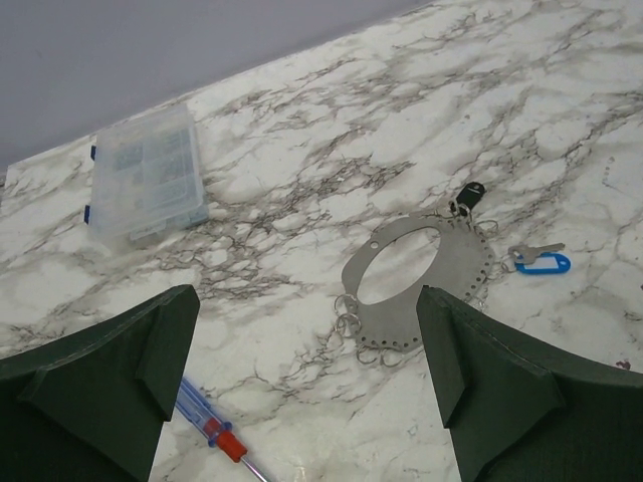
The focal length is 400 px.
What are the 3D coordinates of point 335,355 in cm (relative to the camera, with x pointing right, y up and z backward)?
(0.9, -10.1, -36.0)

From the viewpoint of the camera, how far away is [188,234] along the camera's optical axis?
18.69 inches

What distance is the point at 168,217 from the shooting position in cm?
44.8

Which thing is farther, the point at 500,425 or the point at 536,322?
the point at 536,322

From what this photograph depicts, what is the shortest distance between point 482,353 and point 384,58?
605 mm

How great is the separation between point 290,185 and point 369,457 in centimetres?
31.2

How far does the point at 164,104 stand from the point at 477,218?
1.736ft

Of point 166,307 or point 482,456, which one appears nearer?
point 482,456

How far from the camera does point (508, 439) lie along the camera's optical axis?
8.1cm

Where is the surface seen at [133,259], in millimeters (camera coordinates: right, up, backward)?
(-229, -16, -468)

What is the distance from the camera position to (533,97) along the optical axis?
50.1 centimetres

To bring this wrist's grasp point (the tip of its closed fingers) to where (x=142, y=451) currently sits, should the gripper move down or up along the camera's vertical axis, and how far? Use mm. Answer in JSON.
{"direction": "down", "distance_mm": 37}

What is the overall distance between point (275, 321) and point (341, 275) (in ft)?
0.264

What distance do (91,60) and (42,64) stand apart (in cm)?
6.4

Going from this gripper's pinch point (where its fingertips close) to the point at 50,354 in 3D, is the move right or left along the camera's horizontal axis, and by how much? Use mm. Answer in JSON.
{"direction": "left", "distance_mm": 51}

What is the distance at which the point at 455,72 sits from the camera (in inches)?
21.90

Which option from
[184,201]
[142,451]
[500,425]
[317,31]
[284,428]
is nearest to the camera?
[500,425]

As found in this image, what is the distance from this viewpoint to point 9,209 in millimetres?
564

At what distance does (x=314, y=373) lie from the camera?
1.164ft

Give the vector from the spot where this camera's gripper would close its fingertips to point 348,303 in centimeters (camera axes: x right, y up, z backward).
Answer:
(3.0, -3.8, -23.8)

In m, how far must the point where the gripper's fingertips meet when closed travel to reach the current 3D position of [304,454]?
0.228

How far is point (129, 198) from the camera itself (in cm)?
46.9

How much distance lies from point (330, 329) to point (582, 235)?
264mm

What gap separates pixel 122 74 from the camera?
0.603m

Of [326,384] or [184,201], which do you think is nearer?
[326,384]

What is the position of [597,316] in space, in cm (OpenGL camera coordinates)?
(23.6, -6.2, -33.8)

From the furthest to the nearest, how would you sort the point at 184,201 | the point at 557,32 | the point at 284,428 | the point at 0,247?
the point at 557,32, the point at 0,247, the point at 184,201, the point at 284,428
